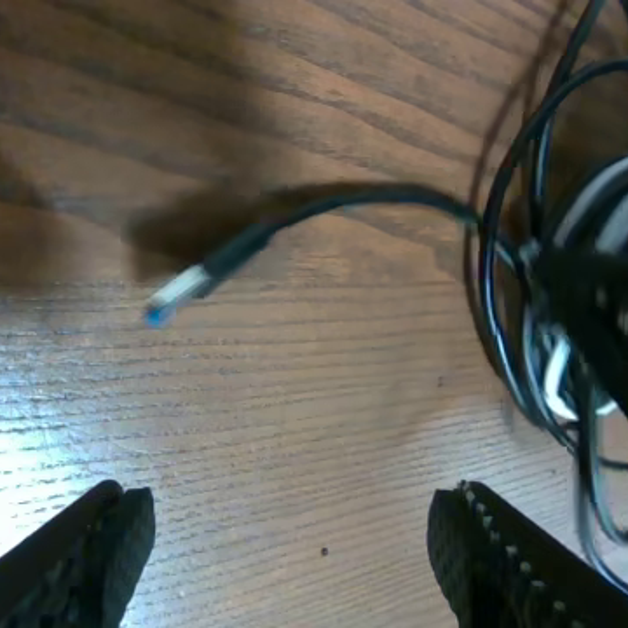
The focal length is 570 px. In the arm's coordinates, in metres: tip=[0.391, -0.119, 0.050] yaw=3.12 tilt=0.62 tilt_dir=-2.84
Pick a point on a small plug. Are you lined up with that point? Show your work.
Small plug: pixel (180, 292)
Spot straight below the gripper: (155, 396)
Error right in the picture: about 0.007 m
Error up in the picture: about 0.025 m
Picture right, in the arm's axes = (cos(yaw), sin(yaw)) = (cos(3.12), sin(3.12)) = (-1.000, 0.022)
Picture up, in the arm's axes = (-sin(yaw), cos(yaw)) = (-0.022, -1.000)
Move = error right * picture right + error up * picture up = 0.007 * (-1.000, 0.022) + 0.025 * (-0.022, -1.000) = (-0.008, -0.025) m
Target = tip + move = (0.391, -0.119) + (-0.008, -0.025) = (0.383, -0.144) m
Length of the move = sqrt((-0.008)^2 + (-0.025)^2) = 0.026 m
Lined up (within 0.02 m)? 0.026 >= 0.02, so no
